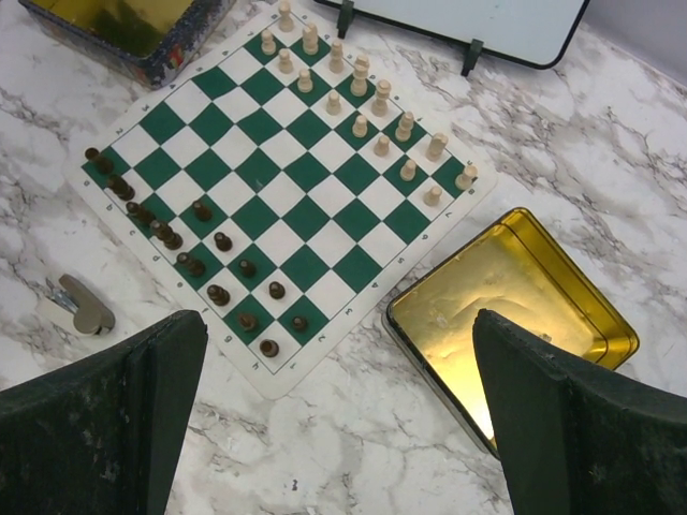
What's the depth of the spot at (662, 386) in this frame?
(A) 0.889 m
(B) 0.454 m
B
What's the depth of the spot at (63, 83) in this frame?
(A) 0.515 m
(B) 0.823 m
A
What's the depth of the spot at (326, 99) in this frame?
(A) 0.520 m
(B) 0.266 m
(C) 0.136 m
A
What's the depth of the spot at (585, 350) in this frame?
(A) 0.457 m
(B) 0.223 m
A
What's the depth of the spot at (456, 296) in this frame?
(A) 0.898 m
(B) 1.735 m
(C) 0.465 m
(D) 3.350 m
C
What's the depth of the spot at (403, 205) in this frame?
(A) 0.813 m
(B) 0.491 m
B
